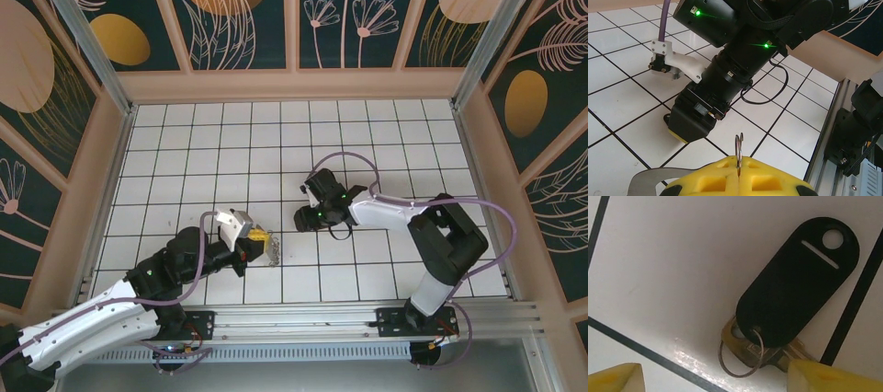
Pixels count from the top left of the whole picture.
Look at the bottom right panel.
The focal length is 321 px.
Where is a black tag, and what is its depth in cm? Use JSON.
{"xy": [797, 282], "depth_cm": 10.4}
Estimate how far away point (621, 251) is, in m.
0.13
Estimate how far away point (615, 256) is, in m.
0.13
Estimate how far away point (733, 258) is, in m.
0.11
